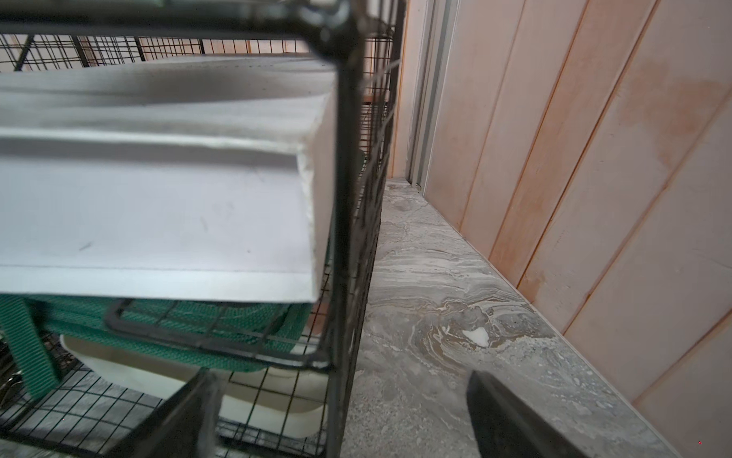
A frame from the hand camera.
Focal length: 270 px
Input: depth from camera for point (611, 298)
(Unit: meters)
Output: It's about 0.278 m away.
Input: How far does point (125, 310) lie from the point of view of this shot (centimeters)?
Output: Looks like 7.0 cm.
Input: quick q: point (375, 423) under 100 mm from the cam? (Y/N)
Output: N.
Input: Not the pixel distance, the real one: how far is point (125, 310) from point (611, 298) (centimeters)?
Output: My estimate is 36.7 cm.
